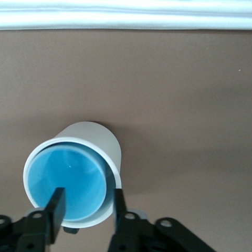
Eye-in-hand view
Homework: given the wrist camera view, must the robot's hand move up or down to point directly at the mug at pixel <99, 142>?
Answer: Up.
Question for the scene: gripper goes 1 centimetre ahead in its facing direction — is the mug at pixel <99, 142> still beyond it? Write 1 for yes and 0 for no.
Answer: 1
Please report the left/right offset of the mug at pixel <99, 142> from the gripper. Round it.
Answer: 1 centimetre right.
